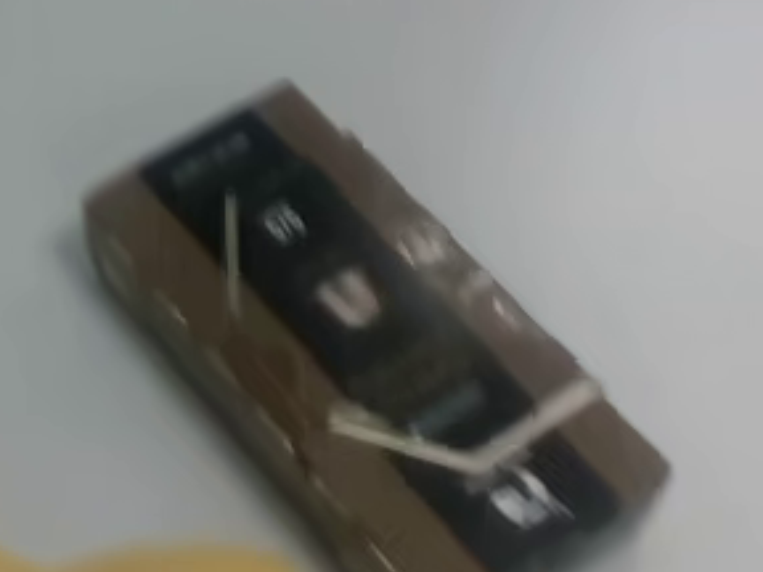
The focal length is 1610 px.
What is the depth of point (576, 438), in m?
0.370
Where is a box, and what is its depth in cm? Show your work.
Pixel: (374, 361)
Edge pixels: (248, 450), (477, 262)
Size in the image = sqrt((477 - 248)^2 + (450 - 262)^2) = 296 px
Physical size: about 7.2 cm
Distance from the camera = focal length * physical size / size in the image = 1610 * 7.2 / 296 = 39.2 cm
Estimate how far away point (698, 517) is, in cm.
40.0
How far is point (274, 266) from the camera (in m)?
0.395
